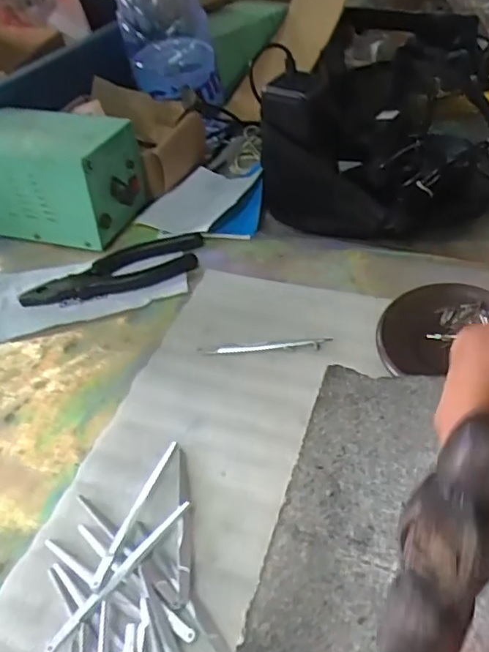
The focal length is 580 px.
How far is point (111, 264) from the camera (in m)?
0.542
